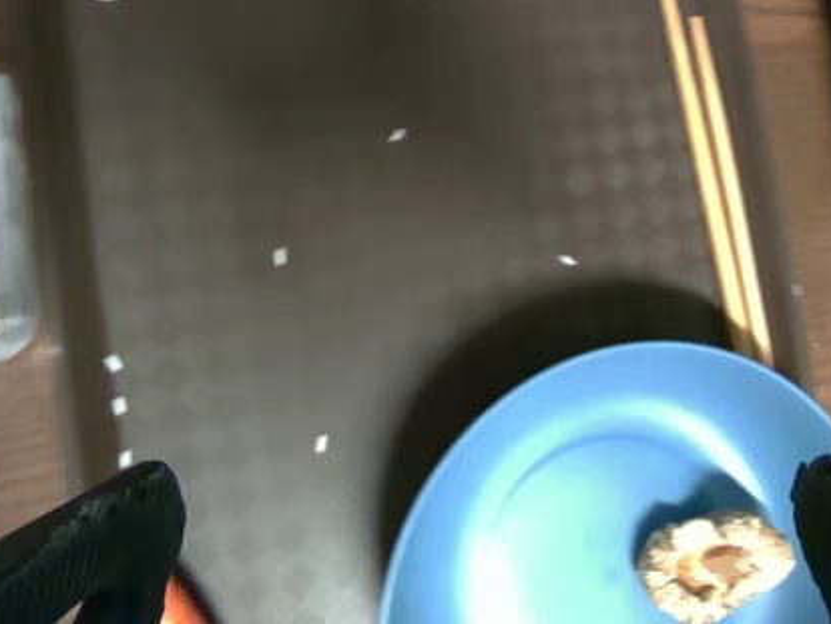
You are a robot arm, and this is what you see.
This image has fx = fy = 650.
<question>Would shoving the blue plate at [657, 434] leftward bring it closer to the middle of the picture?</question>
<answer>yes</answer>
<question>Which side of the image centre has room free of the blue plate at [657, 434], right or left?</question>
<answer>left</answer>
